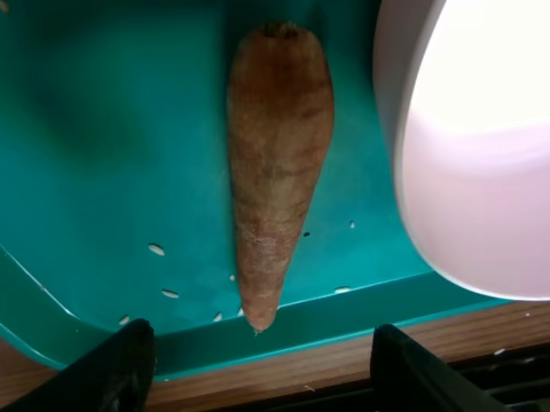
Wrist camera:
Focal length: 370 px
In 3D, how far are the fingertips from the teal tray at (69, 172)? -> 8 centimetres
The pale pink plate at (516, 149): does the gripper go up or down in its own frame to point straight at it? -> up
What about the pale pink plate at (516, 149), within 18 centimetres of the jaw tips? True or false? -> true
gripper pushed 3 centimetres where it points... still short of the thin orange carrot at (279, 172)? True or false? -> false
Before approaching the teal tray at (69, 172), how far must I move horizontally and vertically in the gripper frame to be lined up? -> 6 centimetres to the left, 3 centimetres up
